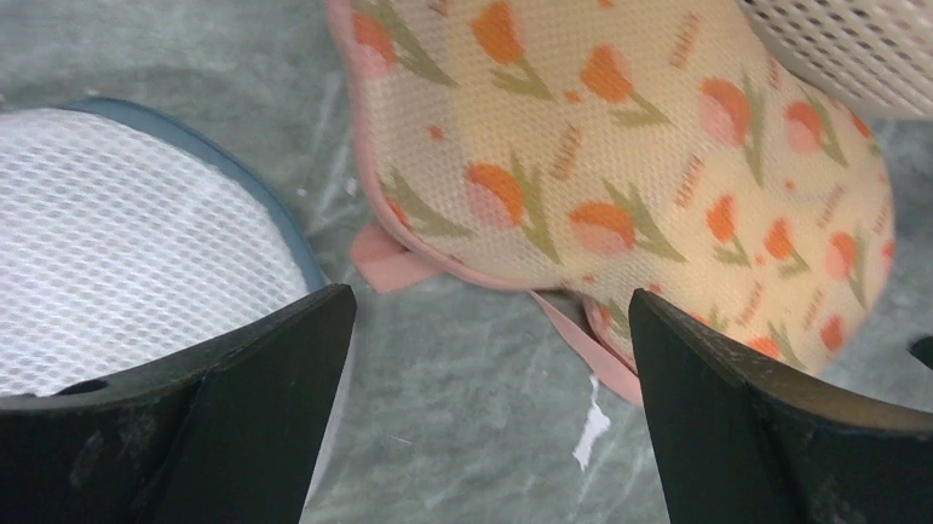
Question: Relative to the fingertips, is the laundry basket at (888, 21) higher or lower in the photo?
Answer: The laundry basket at (888, 21) is higher in the photo.

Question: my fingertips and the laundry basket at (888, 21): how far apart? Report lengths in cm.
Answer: 18.2 cm from the fingertips.

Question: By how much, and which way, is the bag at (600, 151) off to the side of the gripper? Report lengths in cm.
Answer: Probably 4.0 cm to the right.

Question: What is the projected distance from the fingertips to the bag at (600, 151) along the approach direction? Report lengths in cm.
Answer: Around 7.3 cm forward.

